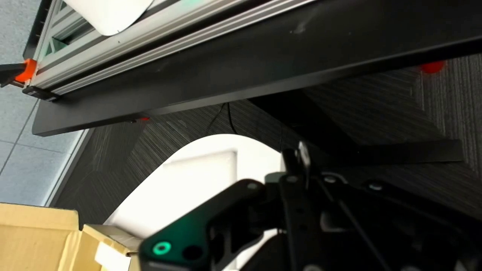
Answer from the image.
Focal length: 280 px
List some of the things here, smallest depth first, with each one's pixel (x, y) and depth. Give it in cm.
- white plate: [204, 167], 32.5 cm
- cardboard box: [32, 238], 34.1 cm
- orange black clamp: [15, 74], 39.6 cm

